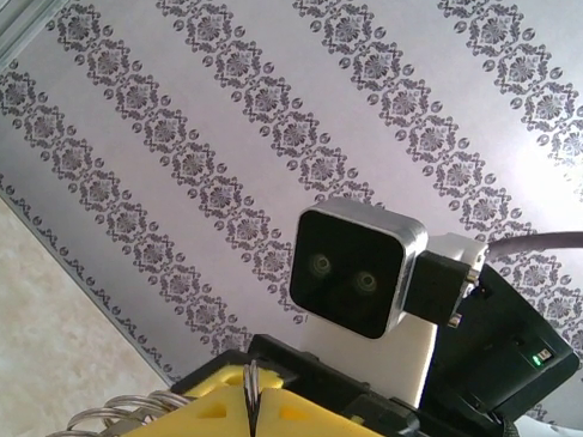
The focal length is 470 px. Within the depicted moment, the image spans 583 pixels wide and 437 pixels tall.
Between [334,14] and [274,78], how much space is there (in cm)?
10.7

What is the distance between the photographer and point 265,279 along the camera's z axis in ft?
2.232

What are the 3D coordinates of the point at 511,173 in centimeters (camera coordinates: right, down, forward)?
(28.7, -5.9, 64.6)

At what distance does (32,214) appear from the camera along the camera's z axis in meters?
0.673

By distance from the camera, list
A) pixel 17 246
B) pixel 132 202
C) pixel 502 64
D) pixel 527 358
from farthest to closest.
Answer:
pixel 132 202, pixel 502 64, pixel 17 246, pixel 527 358

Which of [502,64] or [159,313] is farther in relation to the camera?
[159,313]

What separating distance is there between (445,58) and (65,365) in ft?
1.916

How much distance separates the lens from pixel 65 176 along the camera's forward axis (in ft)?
2.170

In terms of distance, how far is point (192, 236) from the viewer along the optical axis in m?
0.672

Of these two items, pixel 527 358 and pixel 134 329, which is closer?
pixel 527 358

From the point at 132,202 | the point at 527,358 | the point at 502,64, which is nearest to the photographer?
the point at 527,358

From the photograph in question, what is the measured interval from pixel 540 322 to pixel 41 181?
66.1 centimetres

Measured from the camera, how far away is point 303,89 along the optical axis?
24.93 inches

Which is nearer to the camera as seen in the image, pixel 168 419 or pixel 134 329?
pixel 168 419

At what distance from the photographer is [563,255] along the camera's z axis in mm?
665

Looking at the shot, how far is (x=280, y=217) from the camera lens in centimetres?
66.4

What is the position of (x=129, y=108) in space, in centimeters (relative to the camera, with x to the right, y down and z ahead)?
(-22.4, -15.3, 64.2)

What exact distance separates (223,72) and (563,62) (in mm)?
426

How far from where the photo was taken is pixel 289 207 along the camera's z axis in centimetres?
66.1

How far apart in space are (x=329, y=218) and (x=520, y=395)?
0.478ft

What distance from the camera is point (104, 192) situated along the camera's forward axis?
0.664 m

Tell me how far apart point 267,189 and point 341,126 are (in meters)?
0.130

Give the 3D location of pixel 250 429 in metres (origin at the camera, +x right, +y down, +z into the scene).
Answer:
(-0.006, 0.034, 0.073)
